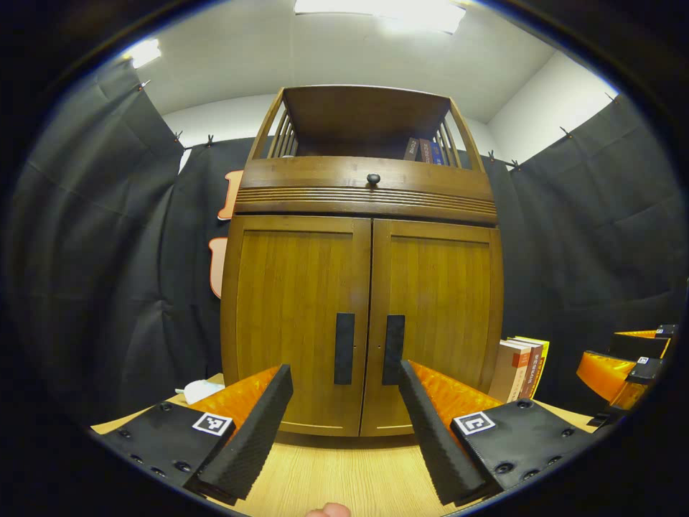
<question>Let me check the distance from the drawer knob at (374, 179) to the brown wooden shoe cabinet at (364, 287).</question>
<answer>24 centimetres</answer>
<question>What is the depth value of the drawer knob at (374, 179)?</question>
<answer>43 centimetres</answer>
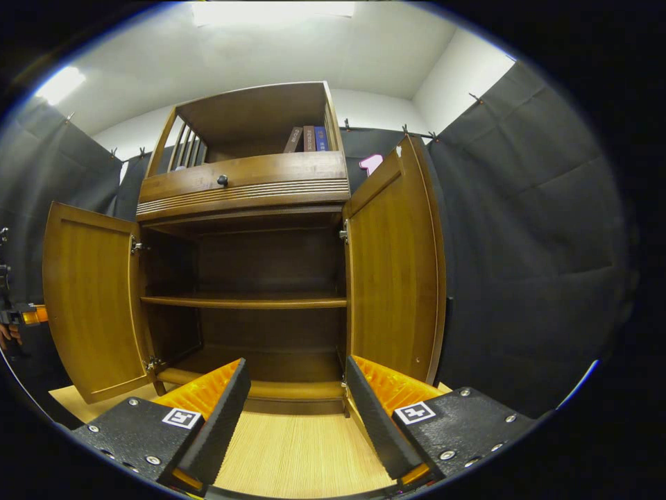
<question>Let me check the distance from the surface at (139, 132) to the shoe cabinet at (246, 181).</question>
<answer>210 centimetres</answer>
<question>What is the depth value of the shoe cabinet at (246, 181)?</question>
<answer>48 centimetres</answer>
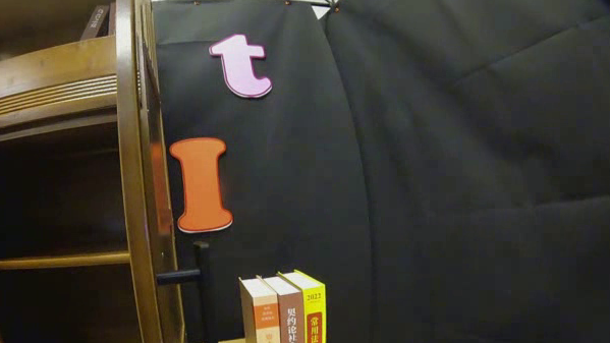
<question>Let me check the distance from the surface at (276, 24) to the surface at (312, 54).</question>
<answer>19 centimetres</answer>
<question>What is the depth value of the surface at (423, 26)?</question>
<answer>90 centimetres</answer>
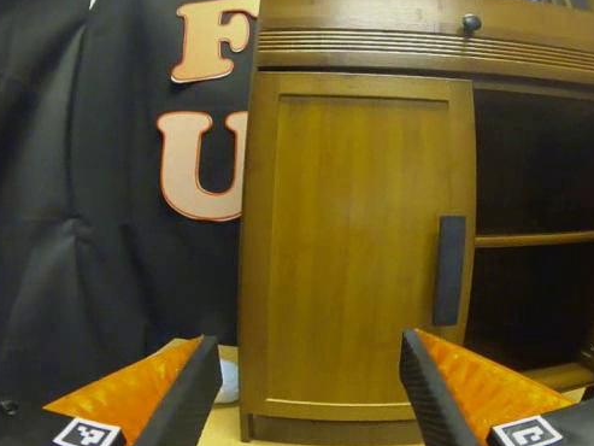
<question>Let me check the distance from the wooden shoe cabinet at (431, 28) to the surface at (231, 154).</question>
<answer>65 centimetres</answer>
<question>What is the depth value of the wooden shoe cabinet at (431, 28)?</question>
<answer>43 centimetres</answer>
